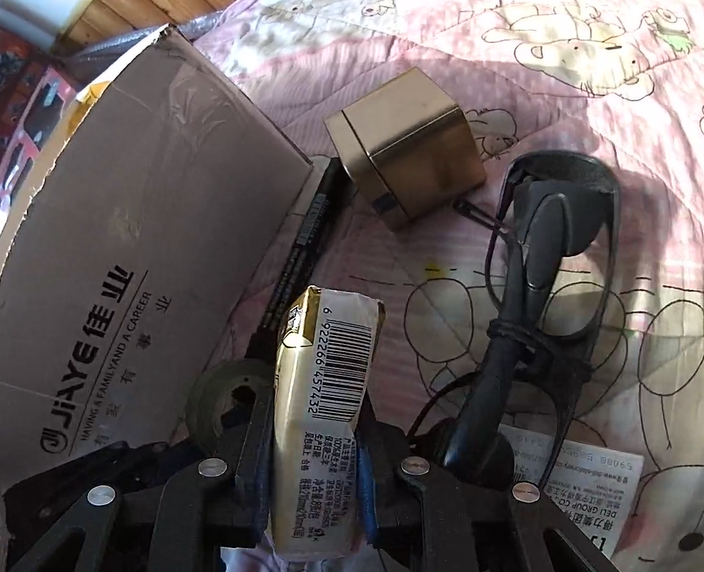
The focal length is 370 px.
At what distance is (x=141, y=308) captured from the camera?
0.490ft

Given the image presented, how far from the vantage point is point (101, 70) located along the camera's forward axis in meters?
0.55

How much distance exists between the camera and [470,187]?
154 mm

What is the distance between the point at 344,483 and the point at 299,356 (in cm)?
3.6

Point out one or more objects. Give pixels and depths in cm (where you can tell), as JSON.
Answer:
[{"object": "pink quilt", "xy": [612, 55]}, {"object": "printed paper label", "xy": [576, 491], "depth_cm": 9.5}, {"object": "dark glasses", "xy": [552, 240]}]

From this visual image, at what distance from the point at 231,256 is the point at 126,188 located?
0.07m

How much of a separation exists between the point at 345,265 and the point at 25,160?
795 millimetres

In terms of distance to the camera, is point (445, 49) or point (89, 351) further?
point (445, 49)

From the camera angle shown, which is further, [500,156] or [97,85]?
[97,85]

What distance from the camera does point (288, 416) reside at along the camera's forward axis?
0.283 ft

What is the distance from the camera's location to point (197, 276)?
16.8 cm

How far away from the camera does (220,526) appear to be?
2.39 inches

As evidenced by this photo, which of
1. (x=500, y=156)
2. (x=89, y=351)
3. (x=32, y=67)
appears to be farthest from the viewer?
(x=32, y=67)

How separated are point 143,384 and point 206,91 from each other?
0.481 feet

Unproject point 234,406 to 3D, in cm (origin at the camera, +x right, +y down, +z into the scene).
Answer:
(-5.0, 5.3, 14.9)

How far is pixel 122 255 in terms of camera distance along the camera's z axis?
13.4cm

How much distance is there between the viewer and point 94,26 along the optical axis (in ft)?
1.57

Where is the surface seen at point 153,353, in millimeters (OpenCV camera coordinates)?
(-98, 33, 161)
